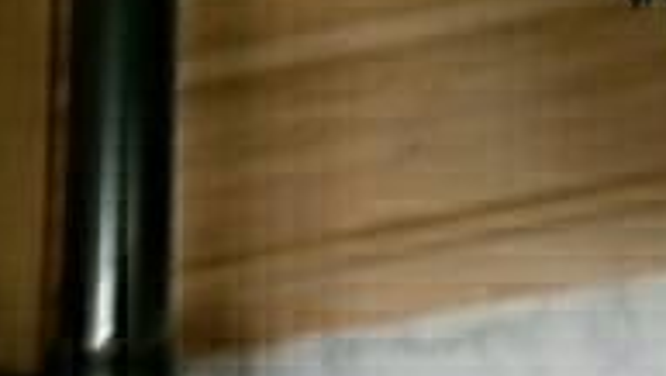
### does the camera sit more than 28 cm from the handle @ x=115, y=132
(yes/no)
No

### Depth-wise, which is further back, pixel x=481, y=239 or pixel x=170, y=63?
pixel x=481, y=239

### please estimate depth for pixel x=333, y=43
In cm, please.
28.8

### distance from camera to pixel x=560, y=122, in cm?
27.0

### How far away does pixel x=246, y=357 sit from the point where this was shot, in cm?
30.4

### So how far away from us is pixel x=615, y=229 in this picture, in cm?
26.5

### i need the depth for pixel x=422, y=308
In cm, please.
27.8

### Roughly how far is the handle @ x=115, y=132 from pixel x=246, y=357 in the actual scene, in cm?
10.4

